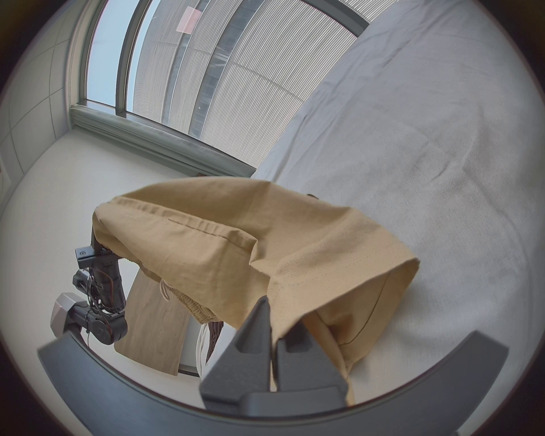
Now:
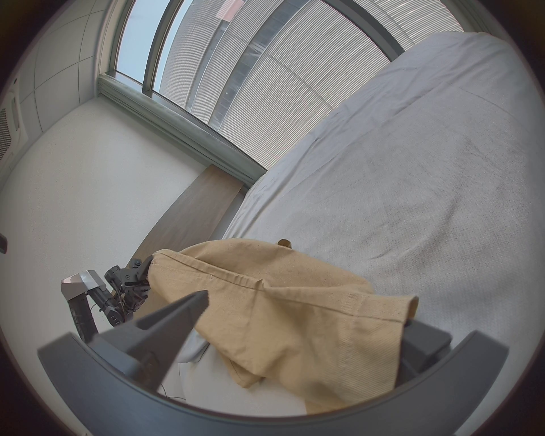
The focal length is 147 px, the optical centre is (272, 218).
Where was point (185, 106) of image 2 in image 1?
[161, 120]
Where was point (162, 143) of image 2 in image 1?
[144, 162]
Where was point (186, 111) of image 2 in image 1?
[163, 124]
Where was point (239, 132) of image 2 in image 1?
[221, 135]
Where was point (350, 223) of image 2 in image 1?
[386, 160]
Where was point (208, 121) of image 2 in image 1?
[187, 132]
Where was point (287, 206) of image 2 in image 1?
[294, 182]
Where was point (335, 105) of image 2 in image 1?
[313, 88]
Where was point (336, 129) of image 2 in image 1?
[323, 102]
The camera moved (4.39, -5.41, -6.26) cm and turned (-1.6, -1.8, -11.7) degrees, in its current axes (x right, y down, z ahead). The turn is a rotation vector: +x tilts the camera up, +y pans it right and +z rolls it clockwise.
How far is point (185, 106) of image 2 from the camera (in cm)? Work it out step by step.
In image 1: (161, 120)
Lens distortion: too large to triangulate
Estimated depth: about 110.8 cm
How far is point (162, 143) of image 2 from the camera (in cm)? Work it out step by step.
In image 1: (144, 162)
Lens distortion: too large to triangulate
Estimated depth: about 119.3 cm
